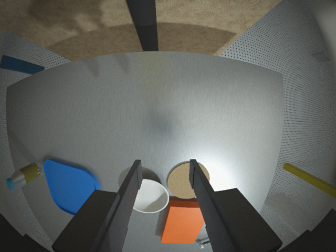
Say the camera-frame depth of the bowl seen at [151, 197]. 263 millimeters
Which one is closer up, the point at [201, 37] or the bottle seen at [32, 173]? the bottle seen at [32, 173]
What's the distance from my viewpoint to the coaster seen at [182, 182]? 261 millimeters
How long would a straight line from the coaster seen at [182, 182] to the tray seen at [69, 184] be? 298 millimeters
